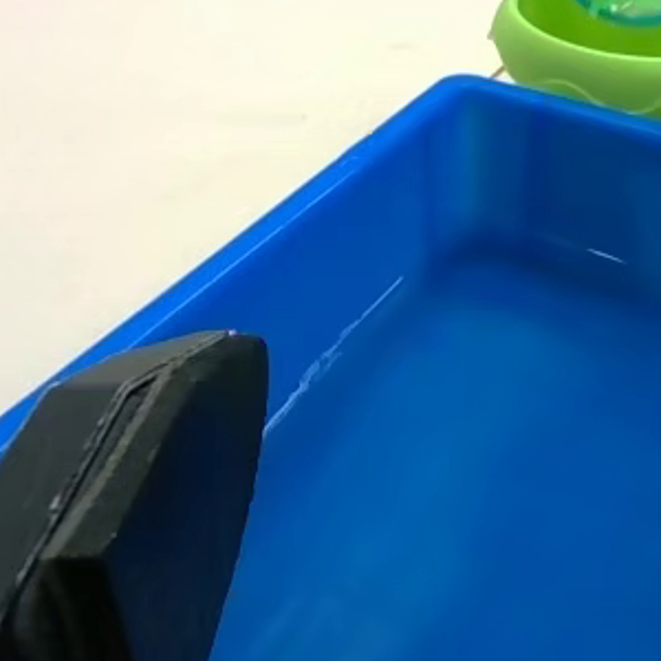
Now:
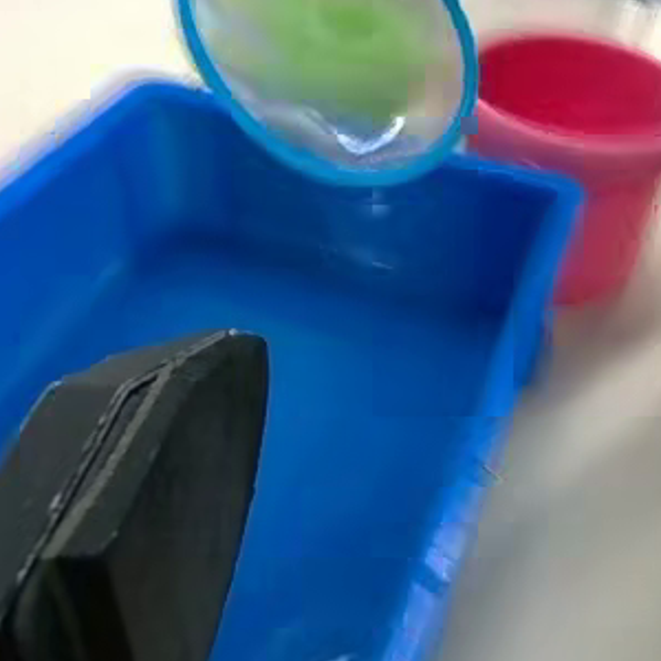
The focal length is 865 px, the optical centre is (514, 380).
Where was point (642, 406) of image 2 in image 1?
out of view
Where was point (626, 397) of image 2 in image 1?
out of view
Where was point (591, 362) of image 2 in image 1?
out of view
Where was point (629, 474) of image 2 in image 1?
out of view
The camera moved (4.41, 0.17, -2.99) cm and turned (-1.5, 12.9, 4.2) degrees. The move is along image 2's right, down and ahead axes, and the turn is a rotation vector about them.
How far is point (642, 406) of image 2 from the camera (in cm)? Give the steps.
Match in image 1: out of view, so can't triangulate
Depth ≈ 33.3 cm
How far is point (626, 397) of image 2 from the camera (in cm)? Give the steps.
Match in image 1: out of view, so can't triangulate
Depth ≈ 33.6 cm
